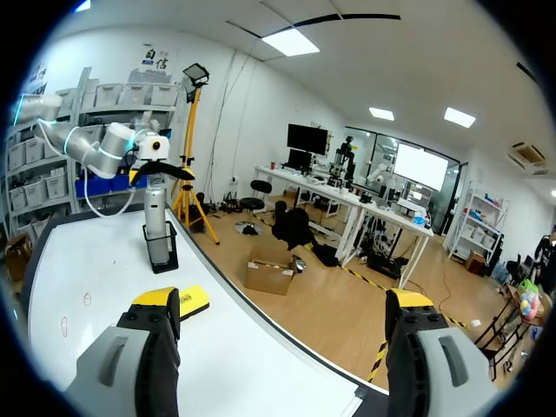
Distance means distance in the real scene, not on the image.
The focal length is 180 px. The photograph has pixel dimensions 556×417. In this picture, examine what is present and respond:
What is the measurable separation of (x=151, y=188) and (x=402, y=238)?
4.092 meters

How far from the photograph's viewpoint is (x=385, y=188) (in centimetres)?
253.0

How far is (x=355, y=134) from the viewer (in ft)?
17.141

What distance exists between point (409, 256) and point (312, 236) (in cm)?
212.1

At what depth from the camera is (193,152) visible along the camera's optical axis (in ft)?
7.463

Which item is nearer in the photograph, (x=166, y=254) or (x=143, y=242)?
(x=166, y=254)

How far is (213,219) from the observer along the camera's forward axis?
7.869 ft

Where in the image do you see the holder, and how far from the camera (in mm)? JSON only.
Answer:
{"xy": [162, 252], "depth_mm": 349}

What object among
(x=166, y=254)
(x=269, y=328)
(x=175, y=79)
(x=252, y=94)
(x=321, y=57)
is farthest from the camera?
(x=252, y=94)

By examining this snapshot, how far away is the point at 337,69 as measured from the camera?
2.311m

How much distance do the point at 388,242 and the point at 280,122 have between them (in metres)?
2.925

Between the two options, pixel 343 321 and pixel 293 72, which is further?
pixel 293 72

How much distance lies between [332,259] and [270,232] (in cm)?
90.3

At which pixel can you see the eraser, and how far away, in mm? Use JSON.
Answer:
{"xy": [194, 301], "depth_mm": 288}

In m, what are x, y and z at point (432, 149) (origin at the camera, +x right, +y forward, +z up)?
(4.296, 3.726, 1.802)

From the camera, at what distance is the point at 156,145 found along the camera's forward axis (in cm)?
37.2

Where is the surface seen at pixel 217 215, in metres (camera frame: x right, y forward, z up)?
(-0.948, 2.557, -0.036)

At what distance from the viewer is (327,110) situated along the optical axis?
170.02 inches

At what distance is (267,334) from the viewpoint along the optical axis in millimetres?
285
